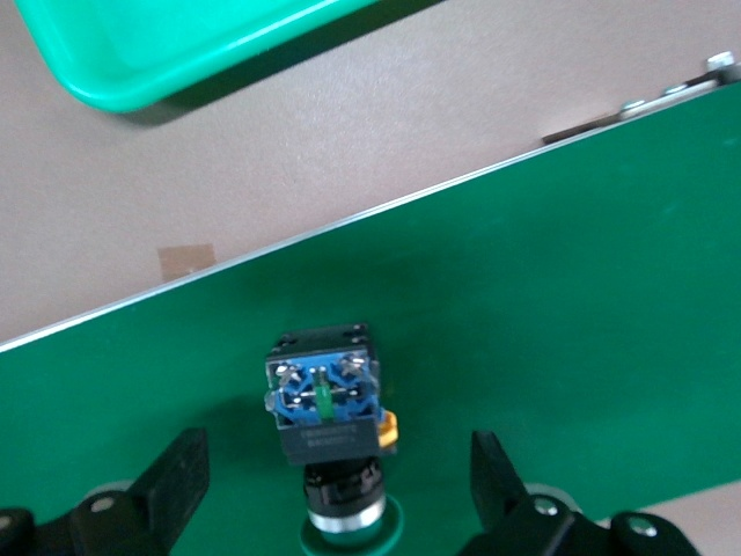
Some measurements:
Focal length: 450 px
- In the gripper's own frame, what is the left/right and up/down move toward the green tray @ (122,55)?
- 11 cm left and 16 cm up
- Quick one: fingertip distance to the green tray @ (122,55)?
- Roughly 20 cm
